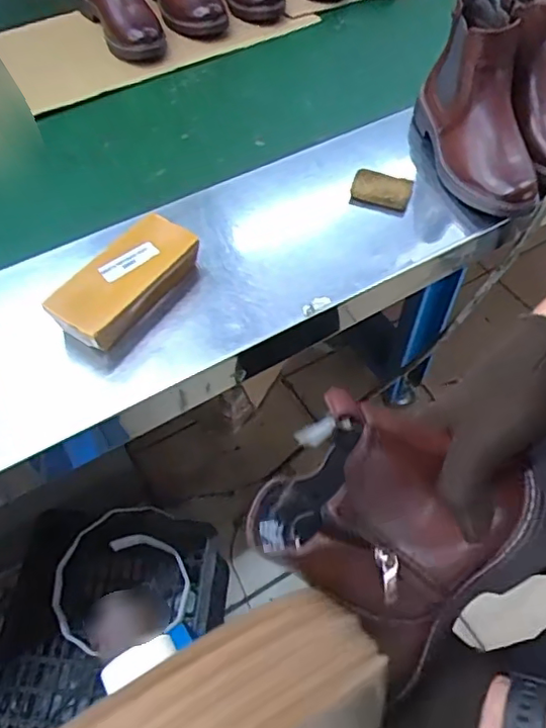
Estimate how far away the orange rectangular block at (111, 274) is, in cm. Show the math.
Endpoints: (66, 333), (182, 226)
Physical size: about 16.0 cm
Apparent size = sqrt((182 - 66)^2 + (333 - 226)^2) = 158 px
Focal length: about 590 px
Distance from the camera = focal length * physical size / apparent size = 590 * 16.0 / 158 = 59.7 cm
